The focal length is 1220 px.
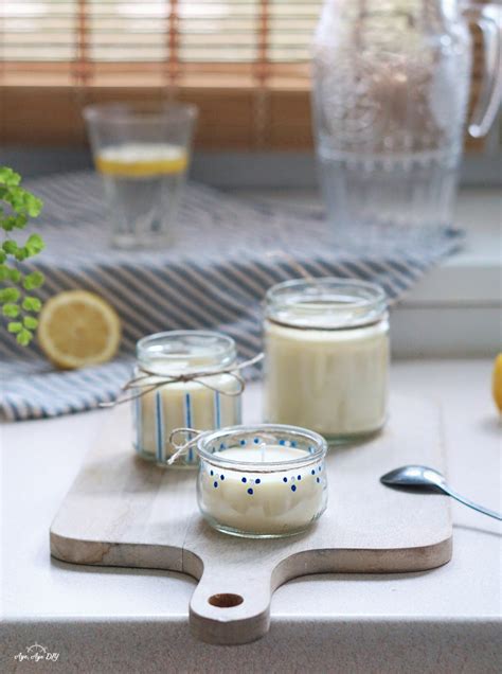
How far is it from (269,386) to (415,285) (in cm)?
35

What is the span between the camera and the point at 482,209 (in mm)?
1580

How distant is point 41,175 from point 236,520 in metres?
0.93

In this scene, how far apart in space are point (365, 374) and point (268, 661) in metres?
0.32

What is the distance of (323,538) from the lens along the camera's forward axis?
2.76 ft

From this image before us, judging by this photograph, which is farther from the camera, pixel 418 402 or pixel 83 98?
pixel 83 98

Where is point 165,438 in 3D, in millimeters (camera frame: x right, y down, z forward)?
(-69, 81, 982)

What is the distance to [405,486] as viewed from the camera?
36.9 inches

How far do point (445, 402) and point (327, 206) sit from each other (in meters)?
0.35

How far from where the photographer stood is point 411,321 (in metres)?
1.35

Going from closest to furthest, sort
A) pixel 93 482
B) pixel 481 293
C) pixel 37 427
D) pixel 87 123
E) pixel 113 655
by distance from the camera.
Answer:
1. pixel 113 655
2. pixel 93 482
3. pixel 37 427
4. pixel 481 293
5. pixel 87 123

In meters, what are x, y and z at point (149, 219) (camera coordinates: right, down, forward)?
(-0.12, -0.13, 1.40)

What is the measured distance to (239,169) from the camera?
5.49 feet

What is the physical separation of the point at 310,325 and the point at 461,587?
28 centimetres

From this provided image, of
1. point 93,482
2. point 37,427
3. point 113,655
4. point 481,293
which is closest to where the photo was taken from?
point 113,655

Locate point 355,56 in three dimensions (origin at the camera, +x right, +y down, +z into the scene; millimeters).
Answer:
(115, -308, 1343)

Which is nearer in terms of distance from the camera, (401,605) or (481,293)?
(401,605)

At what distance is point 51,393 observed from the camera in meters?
1.19

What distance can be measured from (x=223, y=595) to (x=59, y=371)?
1.82 ft

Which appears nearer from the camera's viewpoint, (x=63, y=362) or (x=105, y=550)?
(x=105, y=550)

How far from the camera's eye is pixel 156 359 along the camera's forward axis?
1.01m

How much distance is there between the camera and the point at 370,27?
1.33m

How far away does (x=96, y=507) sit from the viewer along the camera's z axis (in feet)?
2.96
